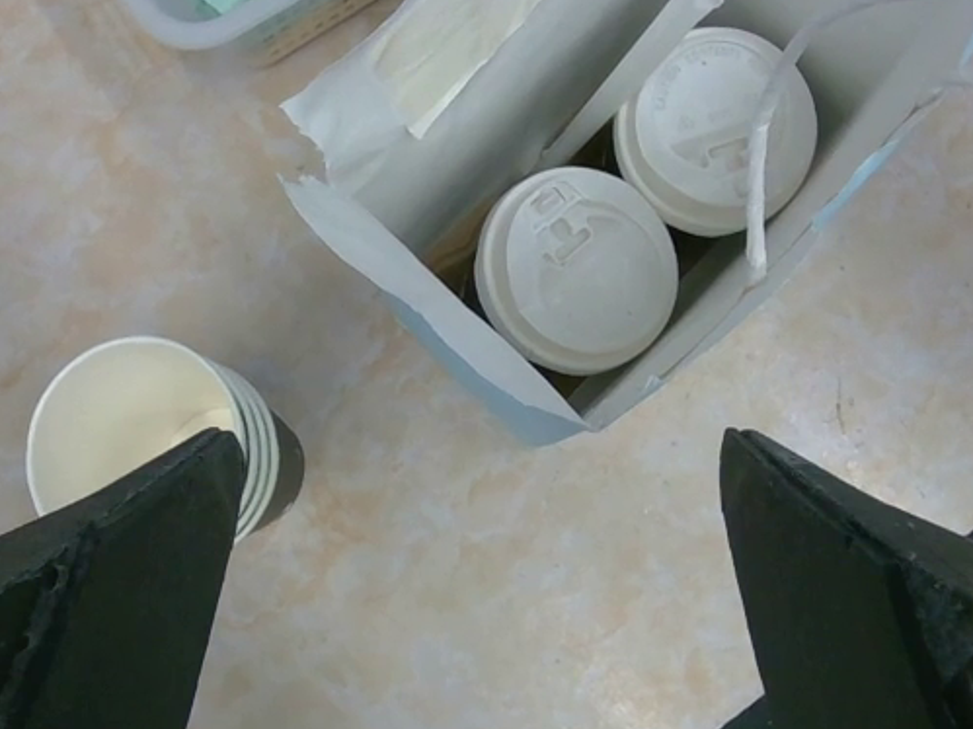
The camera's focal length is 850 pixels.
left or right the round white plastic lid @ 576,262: Right.
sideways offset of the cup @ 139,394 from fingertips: Left 15.2 centimetres.
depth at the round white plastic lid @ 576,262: 35.4 centimetres.
